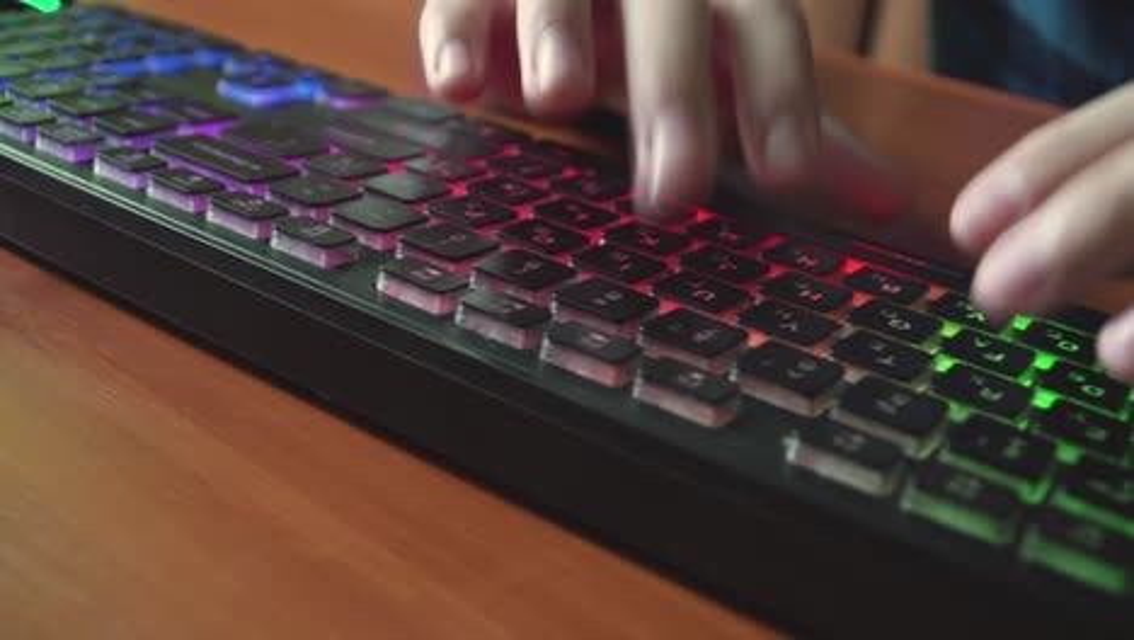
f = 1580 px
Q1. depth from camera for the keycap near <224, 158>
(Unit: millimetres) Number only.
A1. 328

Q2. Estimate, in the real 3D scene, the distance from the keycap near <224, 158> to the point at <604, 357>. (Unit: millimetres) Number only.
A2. 109

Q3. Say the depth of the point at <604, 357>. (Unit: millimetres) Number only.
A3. 262

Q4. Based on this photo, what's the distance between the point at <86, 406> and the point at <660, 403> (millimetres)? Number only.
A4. 103

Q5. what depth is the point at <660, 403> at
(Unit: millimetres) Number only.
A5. 256

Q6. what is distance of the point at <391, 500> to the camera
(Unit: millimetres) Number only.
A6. 263

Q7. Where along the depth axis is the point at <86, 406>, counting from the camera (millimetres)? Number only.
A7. 278

